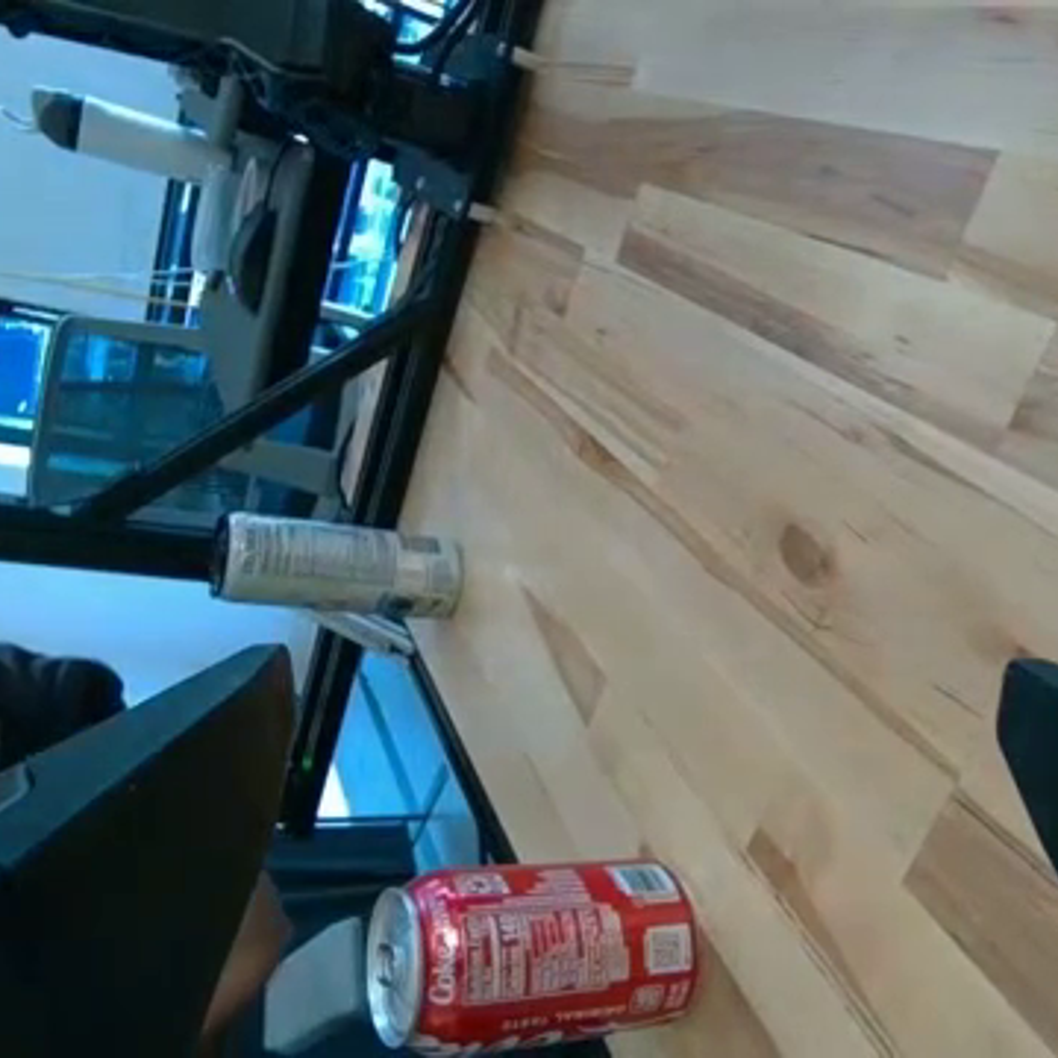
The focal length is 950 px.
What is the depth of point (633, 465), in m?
0.48
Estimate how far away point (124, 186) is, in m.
2.59
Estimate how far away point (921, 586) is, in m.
0.32
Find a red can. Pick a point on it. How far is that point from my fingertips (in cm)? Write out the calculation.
Where the fingertips would meet: at (667, 693), depth ≈ 10.9 cm
Red can: at (524, 956), depth ≈ 34.6 cm
Forward = object depth - fingertip depth = 34.6 - 10.9 = 23.7 cm
Right of the fingertips ≈ -2.9 cm
Down from the fingertips ≈ 13.7 cm
Straight-line distance = sqrt(forward^2 + right^2 + down^2) = sqrt(23.7^2 + (-2.9)^2 + 13.7^2) = 27.5 cm
